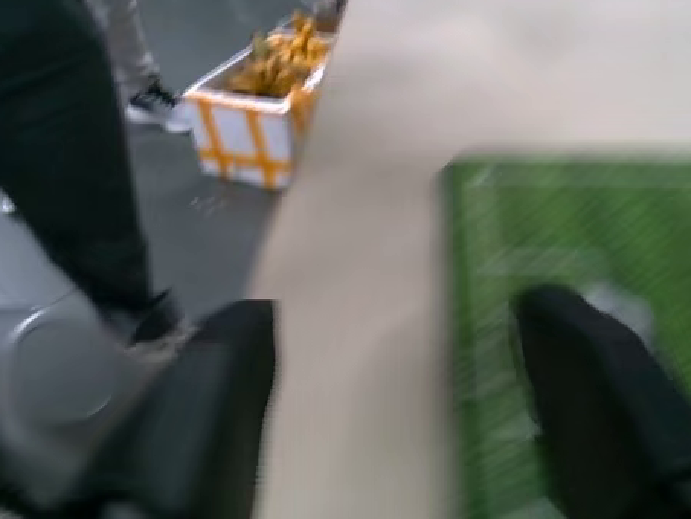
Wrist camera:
### What's the extra depth of the spot at pixel (84, 402) beyond the spot at pixel (685, 243)?
Just about 14.1 cm.

### Where along the depth axis is the spot at pixel (217, 428), counting from the camera?
Estimated at 7.0 cm.

### What's the depth of the spot at pixel (655, 191) in this frame?
Estimated at 21.0 cm.

### Please give distance of the spot at pixel (84, 402) from the spot at pixel (382, 121).
The distance is about 21.9 cm.

